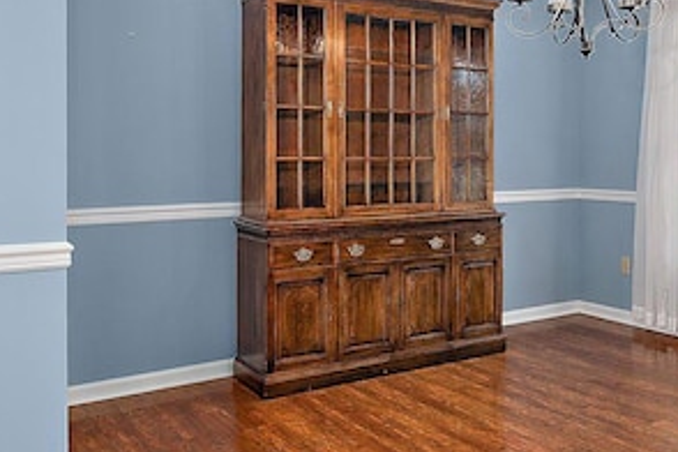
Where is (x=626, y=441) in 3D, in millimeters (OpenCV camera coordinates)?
(1275, 953, 3445)

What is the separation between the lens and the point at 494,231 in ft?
16.3

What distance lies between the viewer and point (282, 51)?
435 centimetres

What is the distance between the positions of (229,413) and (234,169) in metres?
1.37

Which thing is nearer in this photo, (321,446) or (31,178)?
(31,178)

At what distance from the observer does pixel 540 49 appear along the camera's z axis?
5771mm

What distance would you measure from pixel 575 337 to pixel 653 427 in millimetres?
1708

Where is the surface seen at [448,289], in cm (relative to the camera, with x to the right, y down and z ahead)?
(68, 38, 482)

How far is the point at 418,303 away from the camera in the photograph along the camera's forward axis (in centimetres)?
471

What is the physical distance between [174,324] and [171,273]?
0.92 ft

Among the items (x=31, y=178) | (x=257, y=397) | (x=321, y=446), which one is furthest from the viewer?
(x=257, y=397)

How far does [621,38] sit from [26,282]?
152 inches

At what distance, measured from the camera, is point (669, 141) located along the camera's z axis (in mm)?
4995

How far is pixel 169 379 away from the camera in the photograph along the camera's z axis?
15.0 feet

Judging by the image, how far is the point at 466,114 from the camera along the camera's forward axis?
4938mm

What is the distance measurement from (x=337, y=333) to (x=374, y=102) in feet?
4.39

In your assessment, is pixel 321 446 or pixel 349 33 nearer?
pixel 321 446

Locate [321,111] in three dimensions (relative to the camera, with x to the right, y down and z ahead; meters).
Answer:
(-0.09, -0.65, 4.45)

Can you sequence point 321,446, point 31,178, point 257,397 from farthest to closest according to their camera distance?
1. point 257,397
2. point 321,446
3. point 31,178

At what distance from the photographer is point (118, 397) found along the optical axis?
442cm

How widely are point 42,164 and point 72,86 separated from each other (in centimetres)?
163

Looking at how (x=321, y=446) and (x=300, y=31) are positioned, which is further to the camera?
(x=300, y=31)

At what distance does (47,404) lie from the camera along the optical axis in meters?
2.80
